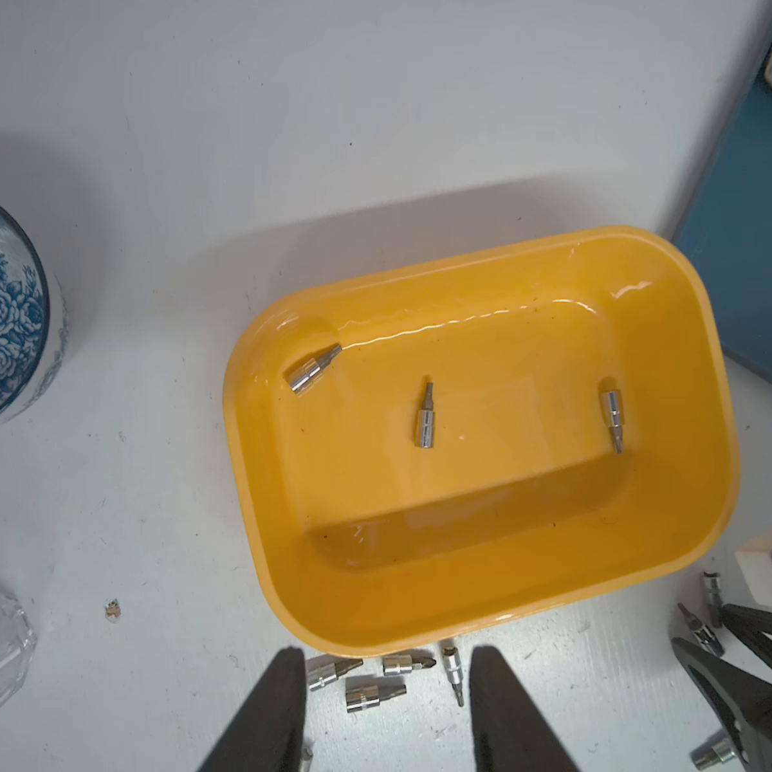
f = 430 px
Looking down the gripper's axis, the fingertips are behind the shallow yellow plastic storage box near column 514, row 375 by 0.191 m.
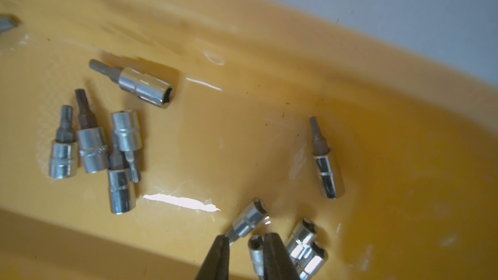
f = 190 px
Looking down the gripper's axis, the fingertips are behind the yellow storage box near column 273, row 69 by 0.034 m.
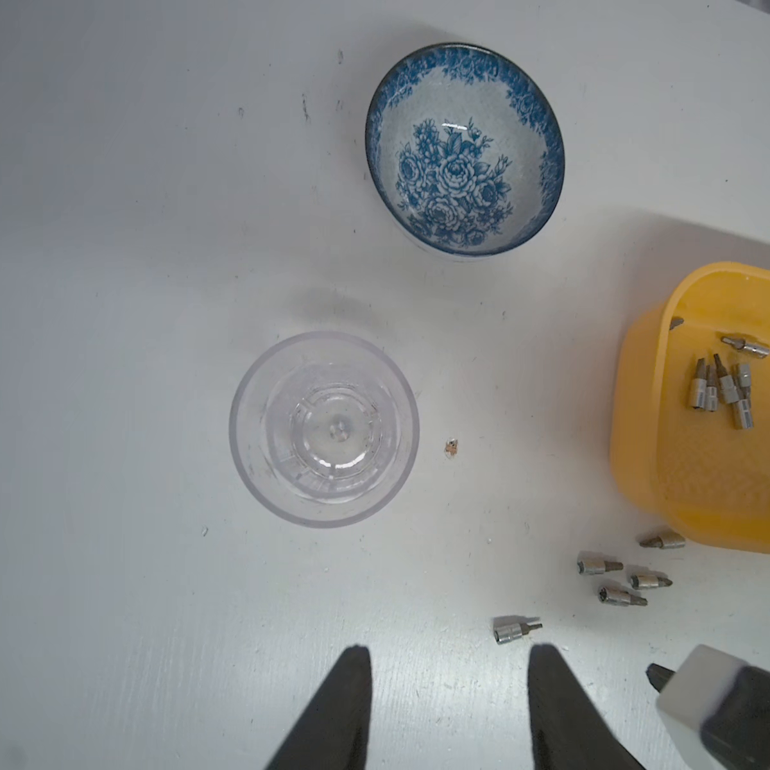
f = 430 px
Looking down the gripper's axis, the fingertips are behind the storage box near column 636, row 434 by 0.171 m.
